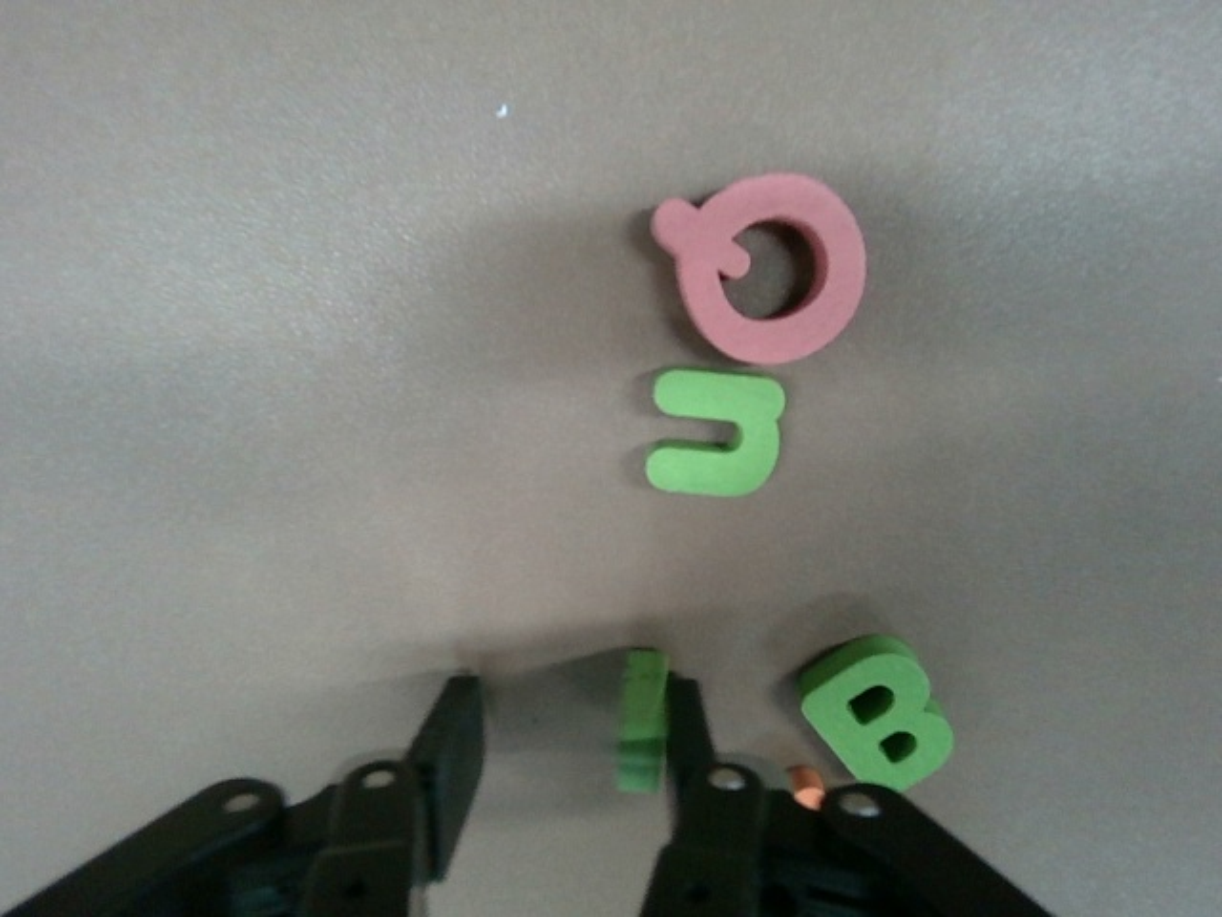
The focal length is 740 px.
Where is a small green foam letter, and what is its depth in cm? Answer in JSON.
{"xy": [867, 702], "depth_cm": 15.6}
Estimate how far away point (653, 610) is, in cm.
15.5
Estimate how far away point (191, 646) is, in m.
0.157
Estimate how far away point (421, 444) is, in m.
0.146
